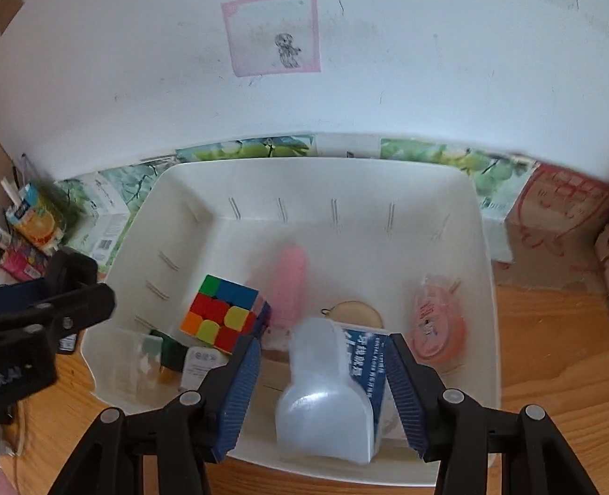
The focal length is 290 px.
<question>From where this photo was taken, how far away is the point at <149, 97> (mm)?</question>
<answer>231 mm</answer>
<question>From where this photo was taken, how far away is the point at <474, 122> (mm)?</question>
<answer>199 mm</answer>
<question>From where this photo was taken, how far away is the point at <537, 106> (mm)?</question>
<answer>163 mm</answer>
